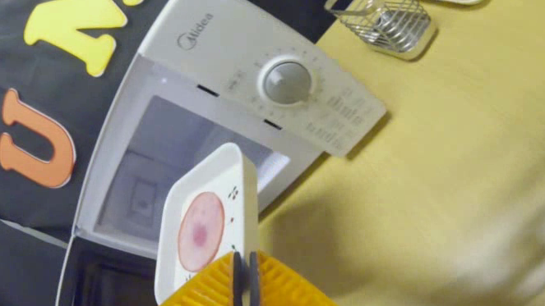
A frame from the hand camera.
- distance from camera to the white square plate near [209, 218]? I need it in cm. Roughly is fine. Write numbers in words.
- twenty-two centimetres
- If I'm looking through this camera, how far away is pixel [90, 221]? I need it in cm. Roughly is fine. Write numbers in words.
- thirty-two centimetres
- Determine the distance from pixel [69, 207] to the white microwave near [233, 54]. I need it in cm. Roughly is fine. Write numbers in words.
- ninety centimetres
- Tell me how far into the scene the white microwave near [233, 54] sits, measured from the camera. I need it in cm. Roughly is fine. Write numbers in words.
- eighteen centimetres
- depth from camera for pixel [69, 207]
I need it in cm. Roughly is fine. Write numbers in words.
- sixty-nine centimetres
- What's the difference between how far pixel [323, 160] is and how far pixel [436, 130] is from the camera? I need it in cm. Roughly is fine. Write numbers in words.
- eleven centimetres
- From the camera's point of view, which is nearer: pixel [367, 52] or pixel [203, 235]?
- pixel [203, 235]
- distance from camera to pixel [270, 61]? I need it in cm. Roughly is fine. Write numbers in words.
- nineteen centimetres
